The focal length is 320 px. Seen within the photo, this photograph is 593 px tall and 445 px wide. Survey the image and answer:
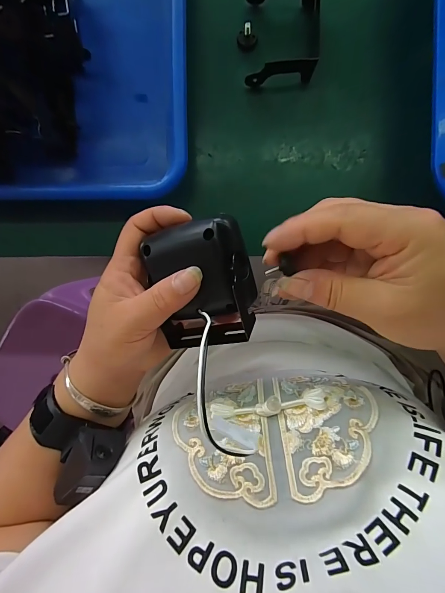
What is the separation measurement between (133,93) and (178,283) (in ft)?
0.596

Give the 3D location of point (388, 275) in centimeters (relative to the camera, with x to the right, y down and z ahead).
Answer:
(8.4, -1.1, 16.2)

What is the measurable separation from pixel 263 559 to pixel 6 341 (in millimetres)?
649

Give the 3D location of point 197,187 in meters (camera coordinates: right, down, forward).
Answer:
(-0.021, -0.091, 0.265)

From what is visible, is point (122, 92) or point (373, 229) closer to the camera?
point (373, 229)

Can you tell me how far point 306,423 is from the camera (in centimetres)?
20.3

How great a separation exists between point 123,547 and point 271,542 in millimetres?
75

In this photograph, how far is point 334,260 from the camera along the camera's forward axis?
0.197 m

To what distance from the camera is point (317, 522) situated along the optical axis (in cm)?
16.5

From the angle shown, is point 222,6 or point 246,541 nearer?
point 246,541

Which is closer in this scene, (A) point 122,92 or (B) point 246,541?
(B) point 246,541

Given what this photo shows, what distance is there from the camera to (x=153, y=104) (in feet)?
0.856

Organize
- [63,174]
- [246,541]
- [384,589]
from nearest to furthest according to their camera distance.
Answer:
1. [384,589]
2. [246,541]
3. [63,174]

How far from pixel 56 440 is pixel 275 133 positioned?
0.979ft

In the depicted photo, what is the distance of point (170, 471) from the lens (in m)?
0.187

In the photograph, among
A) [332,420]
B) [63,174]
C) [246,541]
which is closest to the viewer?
[246,541]

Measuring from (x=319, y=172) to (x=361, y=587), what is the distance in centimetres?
26.0

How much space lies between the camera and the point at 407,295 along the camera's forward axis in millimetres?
158

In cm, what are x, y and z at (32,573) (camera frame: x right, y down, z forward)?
(-9.3, 13.6, 15.4)

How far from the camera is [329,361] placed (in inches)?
12.68

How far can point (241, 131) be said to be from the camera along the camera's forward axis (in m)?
0.264

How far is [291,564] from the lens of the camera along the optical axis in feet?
0.503

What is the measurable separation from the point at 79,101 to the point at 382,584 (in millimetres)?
368
